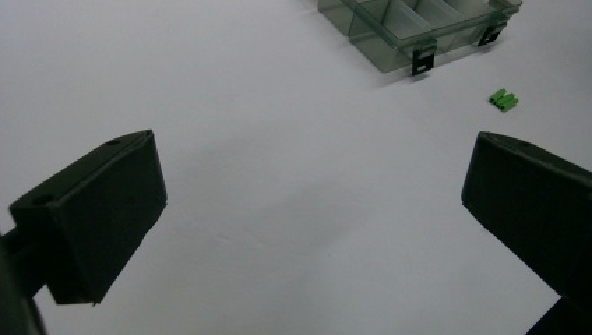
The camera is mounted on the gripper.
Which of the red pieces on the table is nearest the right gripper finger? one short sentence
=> There are no red pieces, the small ones on the table are green.
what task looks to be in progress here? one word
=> Sorting
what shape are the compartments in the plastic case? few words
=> Roughly rectangular
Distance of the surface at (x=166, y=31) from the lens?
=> It's roughly 299 millimeters from the lens.
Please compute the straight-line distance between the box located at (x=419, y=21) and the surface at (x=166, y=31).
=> ~251 millimeters
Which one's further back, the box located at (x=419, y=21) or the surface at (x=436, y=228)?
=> That would be the box located at (x=419, y=21).
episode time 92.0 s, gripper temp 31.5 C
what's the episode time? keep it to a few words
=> 92.0 s
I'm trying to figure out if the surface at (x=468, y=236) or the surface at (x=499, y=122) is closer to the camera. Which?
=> That's the surface at (x=468, y=236).
